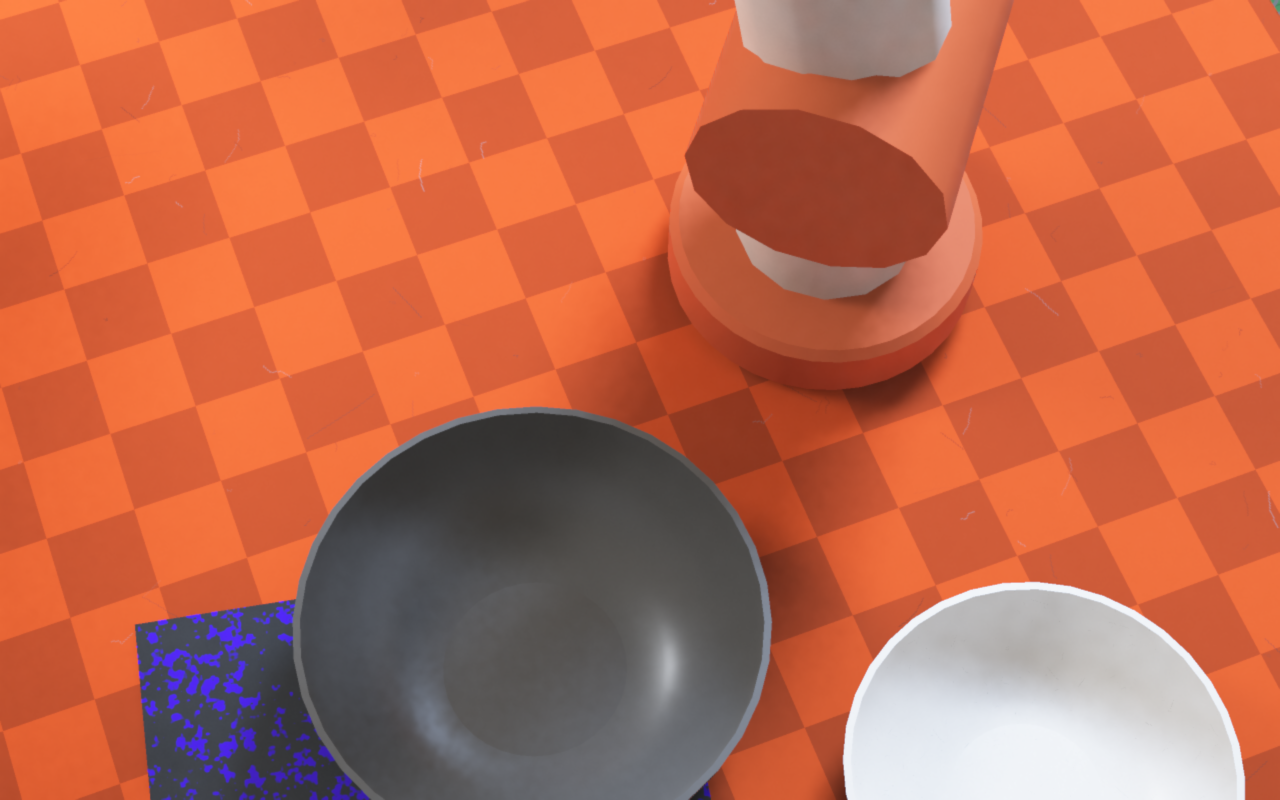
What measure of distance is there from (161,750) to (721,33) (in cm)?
44.1

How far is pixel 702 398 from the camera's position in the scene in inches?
41.68

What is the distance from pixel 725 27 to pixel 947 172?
0.884ft

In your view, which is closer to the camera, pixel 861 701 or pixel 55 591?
pixel 861 701

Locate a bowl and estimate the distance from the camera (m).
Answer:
[532, 616], 1.004 m

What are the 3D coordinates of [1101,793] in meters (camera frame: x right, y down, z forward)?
(0.193, 0.165, 0.975)

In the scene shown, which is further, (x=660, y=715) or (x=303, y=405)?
(x=303, y=405)

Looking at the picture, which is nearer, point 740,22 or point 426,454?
point 740,22

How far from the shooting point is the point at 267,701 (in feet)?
3.244

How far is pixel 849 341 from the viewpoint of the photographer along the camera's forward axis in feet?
3.391

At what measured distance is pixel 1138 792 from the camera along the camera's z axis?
3.193 feet

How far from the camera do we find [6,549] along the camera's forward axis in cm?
101.8

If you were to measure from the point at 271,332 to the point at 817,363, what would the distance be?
0.251m

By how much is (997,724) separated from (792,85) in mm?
289

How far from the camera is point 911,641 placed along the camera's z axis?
968 millimetres

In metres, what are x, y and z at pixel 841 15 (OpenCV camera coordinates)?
(0.074, -0.142, 0.861)

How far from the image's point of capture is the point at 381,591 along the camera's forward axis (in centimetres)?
99.3

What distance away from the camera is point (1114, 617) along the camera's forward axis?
0.973m
